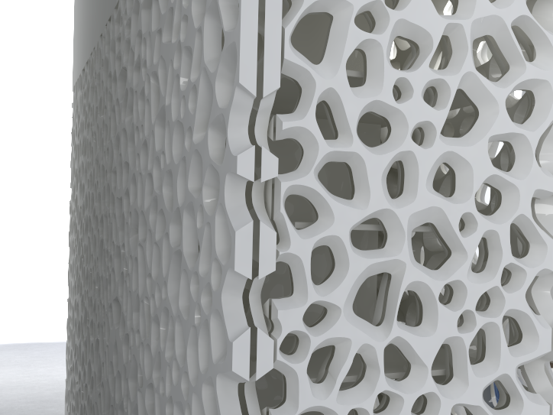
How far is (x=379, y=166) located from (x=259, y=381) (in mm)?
1257

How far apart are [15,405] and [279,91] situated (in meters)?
5.62

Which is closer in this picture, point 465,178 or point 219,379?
point 219,379

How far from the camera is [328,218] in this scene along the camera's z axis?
196 centimetres

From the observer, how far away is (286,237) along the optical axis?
1.91 m

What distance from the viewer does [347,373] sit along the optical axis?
7.10 ft

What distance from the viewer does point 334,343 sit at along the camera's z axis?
1.98m

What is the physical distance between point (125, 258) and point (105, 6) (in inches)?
74.3

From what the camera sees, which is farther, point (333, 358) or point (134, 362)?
point (134, 362)

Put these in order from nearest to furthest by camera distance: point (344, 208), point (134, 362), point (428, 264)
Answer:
point (344, 208) < point (428, 264) < point (134, 362)

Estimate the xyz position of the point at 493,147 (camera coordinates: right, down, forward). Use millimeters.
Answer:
(872, -243, 2716)

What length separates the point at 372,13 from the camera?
2.06 metres

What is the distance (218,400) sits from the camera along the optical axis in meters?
1.93

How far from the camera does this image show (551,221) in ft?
7.64

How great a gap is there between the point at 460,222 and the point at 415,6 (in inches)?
27.2

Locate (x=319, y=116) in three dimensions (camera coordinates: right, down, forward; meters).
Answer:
(0.19, -0.39, 2.91)

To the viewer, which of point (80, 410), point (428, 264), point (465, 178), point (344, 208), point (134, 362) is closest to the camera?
point (344, 208)

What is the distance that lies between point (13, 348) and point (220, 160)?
29.1ft

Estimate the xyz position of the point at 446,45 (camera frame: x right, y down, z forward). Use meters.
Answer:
(0.55, -0.52, 2.20)

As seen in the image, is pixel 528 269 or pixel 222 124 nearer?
pixel 222 124

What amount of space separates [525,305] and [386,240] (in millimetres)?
523

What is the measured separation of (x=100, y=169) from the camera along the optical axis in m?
4.48

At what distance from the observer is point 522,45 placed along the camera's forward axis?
2.47m
